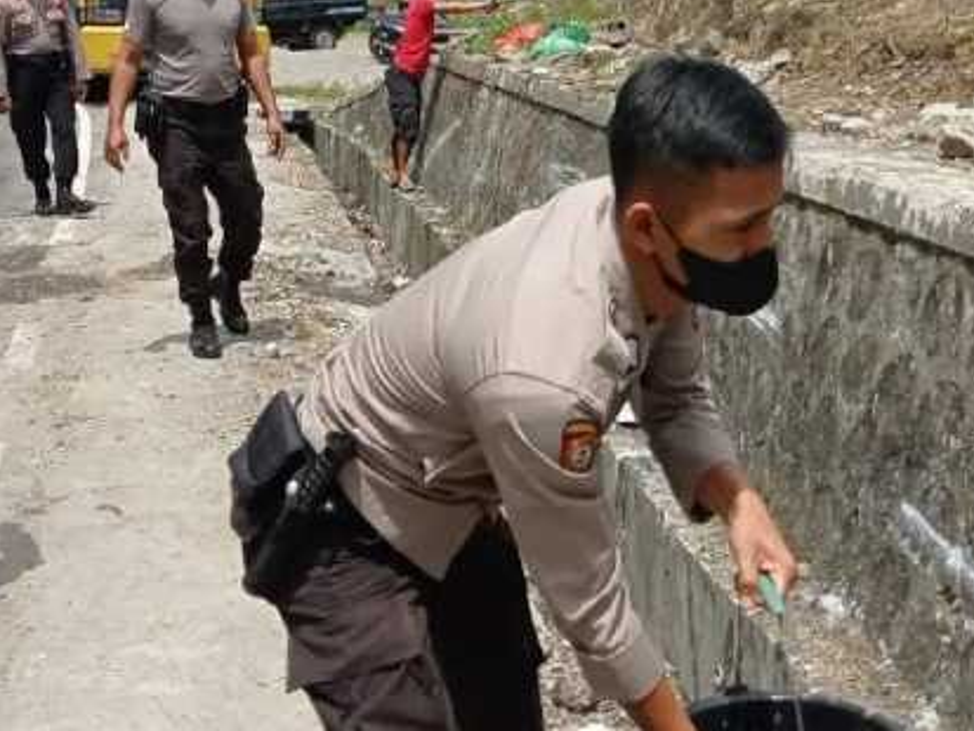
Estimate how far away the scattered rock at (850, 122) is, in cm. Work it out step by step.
Edge pixels: (821, 121), (873, 126)
Real size ≈ 19.6 cm
Size in pixels = √((873 − 821)² + (126 − 121)²) = 52 px
Focal length ≈ 1550 px
Depth = focal length × real size / size in pixels = 1550 × 19.6 / 52 = 584.2 cm
